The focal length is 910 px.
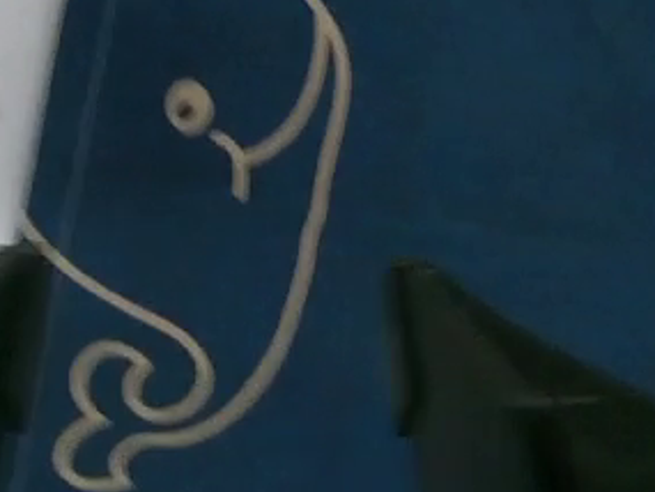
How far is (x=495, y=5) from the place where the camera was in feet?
1.28

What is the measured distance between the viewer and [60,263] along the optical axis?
0.34 meters

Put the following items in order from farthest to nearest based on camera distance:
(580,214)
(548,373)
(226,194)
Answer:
(580,214) → (226,194) → (548,373)

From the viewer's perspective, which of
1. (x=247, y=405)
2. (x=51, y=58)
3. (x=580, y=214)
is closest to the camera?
(x=51, y=58)

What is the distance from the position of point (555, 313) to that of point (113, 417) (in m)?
0.22

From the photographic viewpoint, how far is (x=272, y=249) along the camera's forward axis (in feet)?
1.25

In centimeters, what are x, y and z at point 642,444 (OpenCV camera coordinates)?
(2.5, 1.6, 7.7)

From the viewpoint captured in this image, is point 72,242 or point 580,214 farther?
point 580,214

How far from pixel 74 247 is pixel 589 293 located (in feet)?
0.86

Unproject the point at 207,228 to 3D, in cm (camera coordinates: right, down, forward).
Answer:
(-4.9, -0.7, 36.4)

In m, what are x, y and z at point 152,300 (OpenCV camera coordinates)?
(-0.071, 0.022, 0.364)

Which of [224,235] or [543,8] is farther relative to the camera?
[543,8]

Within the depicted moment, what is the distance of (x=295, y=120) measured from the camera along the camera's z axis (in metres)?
0.36

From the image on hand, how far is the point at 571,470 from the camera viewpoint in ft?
0.24

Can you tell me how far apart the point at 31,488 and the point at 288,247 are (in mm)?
144

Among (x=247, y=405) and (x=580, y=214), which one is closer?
(x=247, y=405)

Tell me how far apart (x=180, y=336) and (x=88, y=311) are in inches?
1.63

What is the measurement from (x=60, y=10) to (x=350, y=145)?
0.435 feet

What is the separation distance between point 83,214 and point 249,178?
0.224 ft

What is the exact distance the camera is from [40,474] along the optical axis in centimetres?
36.6

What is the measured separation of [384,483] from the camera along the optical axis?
1.473ft

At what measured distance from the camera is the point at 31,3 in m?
0.31

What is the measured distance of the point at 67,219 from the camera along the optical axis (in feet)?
1.10
